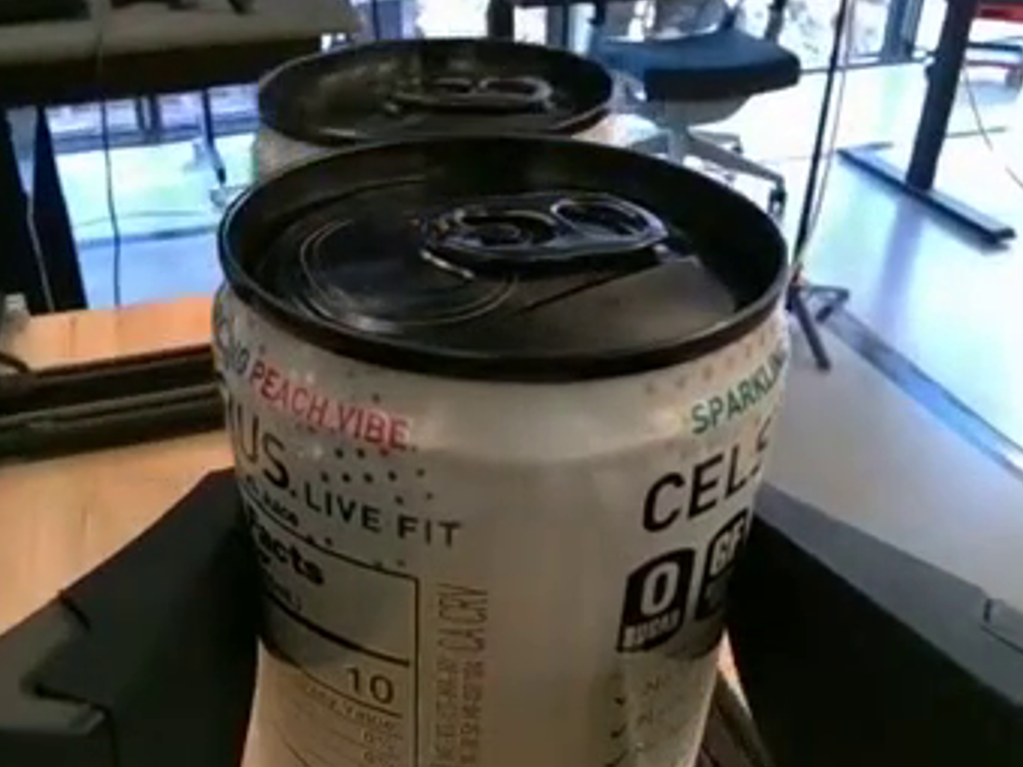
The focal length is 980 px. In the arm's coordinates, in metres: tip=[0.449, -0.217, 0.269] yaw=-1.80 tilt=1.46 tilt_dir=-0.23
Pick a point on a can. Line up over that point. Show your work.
Can: pixel (500, 314)
Spot straight below the gripper: (516, 510)
Error right in the image ≈ -0.004 m
Error up in the image ≈ -0.012 m (measured in the arm's xy plane; from this camera angle, the point appears above the landing spot)
Image right, in the arm's axes = (cos(yaw), sin(yaw)) = (cos(-1.80), sin(-1.80)) = (-0.227, -0.974)
Image up, in the arm's axes = (-sin(yaw), cos(yaw)) = (0.974, -0.227)
Move = error right * image right + error up * image up = -0.004 * (-0.227, -0.974) + (-0.012) * (0.974, -0.227) = (-0.011, 0.007) m
Goal = tip + move = (0.449, -0.217) + (-0.011, 0.007) = (0.438, -0.210) m
Distance to move = sqrt((-0.011)^2 + 0.007^2) = 0.013 m
Lined up before moving (within 0.02 m)? 0.013 < 0.02, so yes
